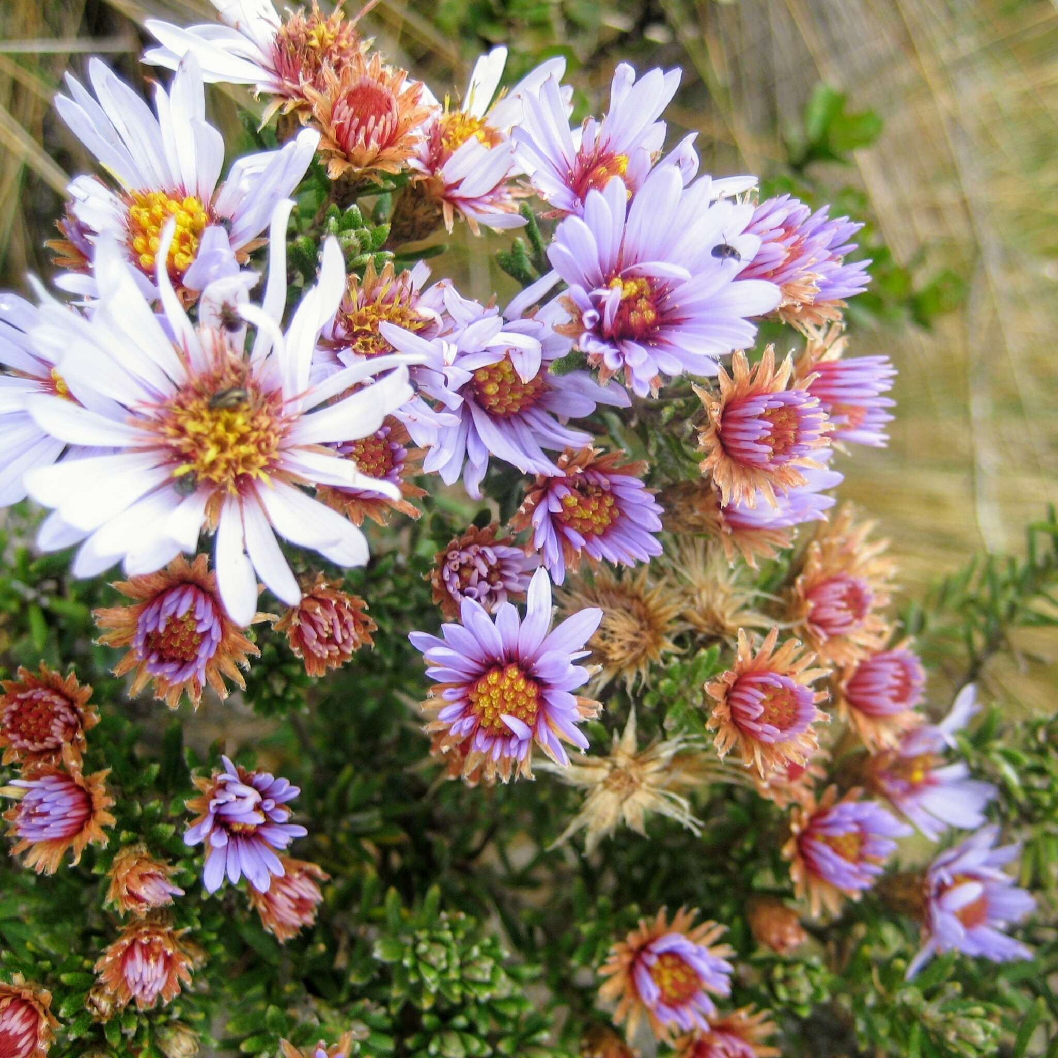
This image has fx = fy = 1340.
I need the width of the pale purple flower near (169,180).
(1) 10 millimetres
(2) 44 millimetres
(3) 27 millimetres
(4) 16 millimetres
3
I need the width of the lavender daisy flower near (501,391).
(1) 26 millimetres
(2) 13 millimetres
1
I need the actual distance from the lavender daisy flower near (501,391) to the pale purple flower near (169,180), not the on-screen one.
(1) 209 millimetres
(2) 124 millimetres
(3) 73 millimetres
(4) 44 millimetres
4
